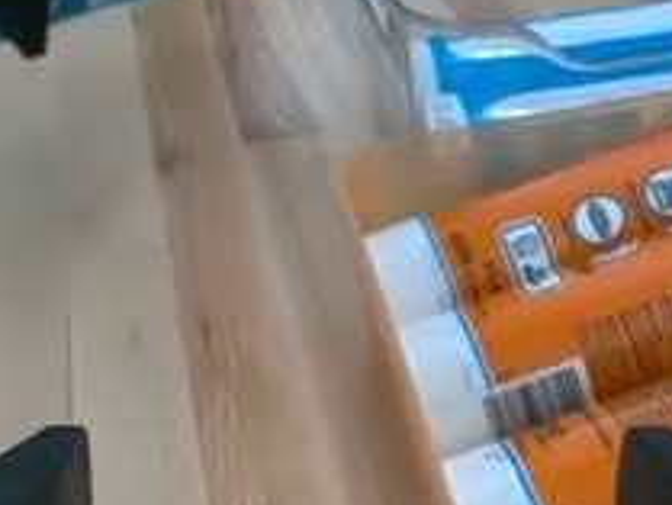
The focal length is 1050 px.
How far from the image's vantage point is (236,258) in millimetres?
439

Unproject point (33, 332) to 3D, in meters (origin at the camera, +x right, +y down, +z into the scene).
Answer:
(-0.124, 0.033, 0.416)

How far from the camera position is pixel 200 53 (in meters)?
0.582

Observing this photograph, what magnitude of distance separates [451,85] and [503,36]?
0.030 m

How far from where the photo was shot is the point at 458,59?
16.03 inches

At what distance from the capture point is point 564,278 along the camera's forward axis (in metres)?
0.324

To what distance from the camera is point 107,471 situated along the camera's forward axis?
358 mm

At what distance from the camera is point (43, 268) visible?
44.8 cm

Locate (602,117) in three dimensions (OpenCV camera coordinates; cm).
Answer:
(9.4, -4.8, 37.9)

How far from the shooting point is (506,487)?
0.926 feet

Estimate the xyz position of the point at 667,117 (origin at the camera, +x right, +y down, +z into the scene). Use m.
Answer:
(0.117, -0.048, 0.378)

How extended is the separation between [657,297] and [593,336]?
0.84 inches

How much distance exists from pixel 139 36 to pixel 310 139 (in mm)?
161

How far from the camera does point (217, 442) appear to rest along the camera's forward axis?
1.190ft

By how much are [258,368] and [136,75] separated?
0.244 m

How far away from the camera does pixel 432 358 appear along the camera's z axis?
1.035 ft

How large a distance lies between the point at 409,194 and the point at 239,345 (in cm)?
8.9
